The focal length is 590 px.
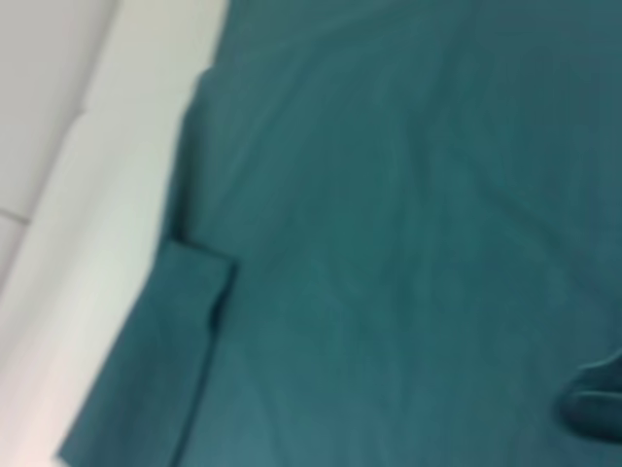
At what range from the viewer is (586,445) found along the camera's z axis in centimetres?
24.2

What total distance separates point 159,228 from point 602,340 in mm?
368

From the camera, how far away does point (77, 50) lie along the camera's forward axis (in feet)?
2.56

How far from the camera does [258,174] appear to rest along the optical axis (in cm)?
45.9

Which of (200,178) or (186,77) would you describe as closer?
(200,178)

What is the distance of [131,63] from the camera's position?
70.8 centimetres

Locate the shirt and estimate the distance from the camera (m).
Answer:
(389, 195), 0.363 m

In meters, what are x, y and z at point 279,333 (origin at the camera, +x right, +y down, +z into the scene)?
(-0.024, 0.063, 0.381)

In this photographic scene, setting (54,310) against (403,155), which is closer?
(403,155)

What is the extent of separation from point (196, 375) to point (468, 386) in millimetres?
205

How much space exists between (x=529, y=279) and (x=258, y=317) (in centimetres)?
18.5

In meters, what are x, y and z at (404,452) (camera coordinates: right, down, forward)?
(0.043, 0.107, 0.293)

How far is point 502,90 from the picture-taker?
0.34 metres

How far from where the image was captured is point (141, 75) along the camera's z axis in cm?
67.8

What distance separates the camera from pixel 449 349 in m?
0.30

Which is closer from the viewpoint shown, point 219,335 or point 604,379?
point 604,379

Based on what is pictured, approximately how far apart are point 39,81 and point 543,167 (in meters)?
0.66

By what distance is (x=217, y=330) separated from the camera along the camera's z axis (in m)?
0.42
